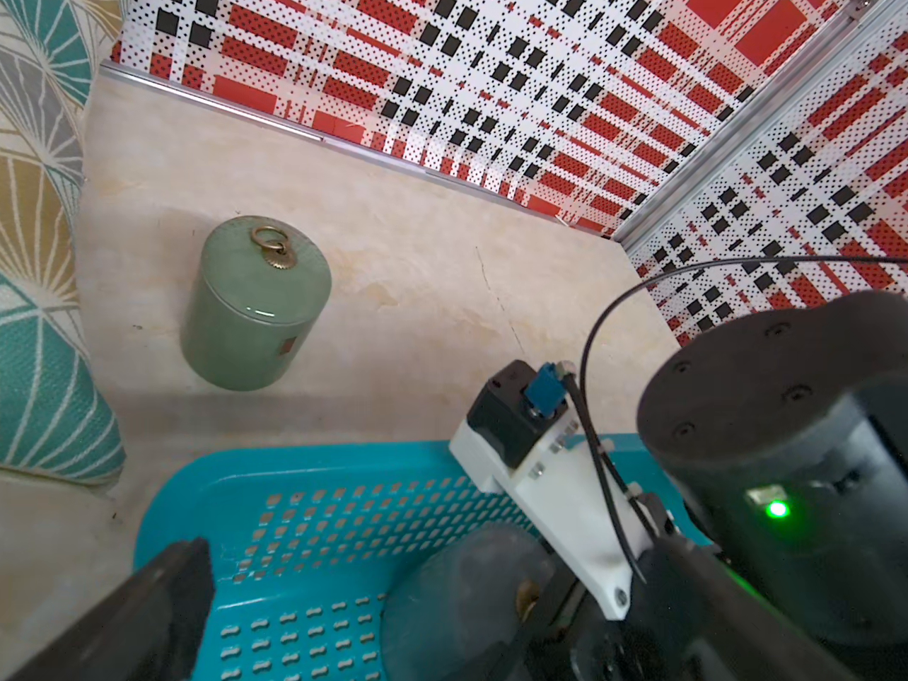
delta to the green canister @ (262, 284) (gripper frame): left by 3.9 inches, then down by 1.4 inches, then forward by 7.7 inches
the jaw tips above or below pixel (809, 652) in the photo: above
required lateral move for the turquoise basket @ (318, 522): left
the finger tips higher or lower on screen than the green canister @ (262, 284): lower
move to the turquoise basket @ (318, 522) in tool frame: left by 2.2 inches, then down by 4.8 inches, then forward by 4.2 inches
